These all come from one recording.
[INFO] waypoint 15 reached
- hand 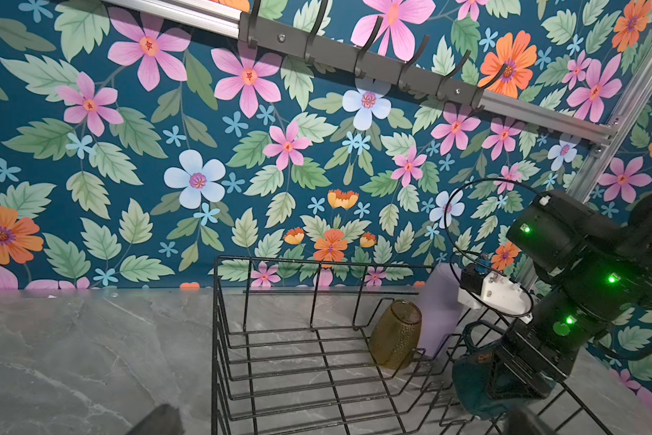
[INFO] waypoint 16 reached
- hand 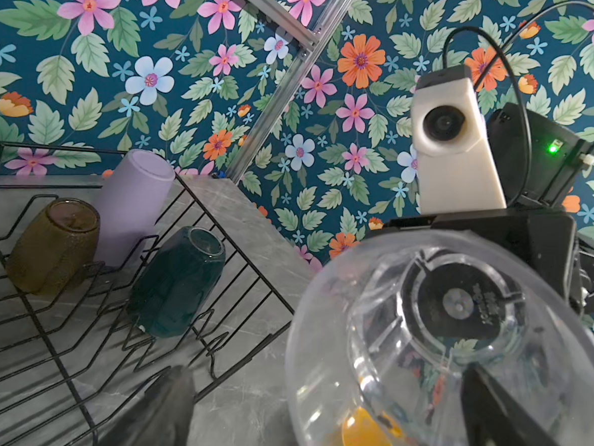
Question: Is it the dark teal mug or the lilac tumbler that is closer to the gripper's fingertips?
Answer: dark teal mug

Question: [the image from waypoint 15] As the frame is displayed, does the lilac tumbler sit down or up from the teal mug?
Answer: up

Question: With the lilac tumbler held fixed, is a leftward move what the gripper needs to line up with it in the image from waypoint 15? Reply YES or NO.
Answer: NO

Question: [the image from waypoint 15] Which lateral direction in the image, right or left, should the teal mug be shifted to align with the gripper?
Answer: left

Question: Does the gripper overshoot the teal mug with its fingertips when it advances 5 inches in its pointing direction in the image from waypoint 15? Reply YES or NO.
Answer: NO

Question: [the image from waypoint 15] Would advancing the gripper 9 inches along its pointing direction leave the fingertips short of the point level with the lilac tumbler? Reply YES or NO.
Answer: YES

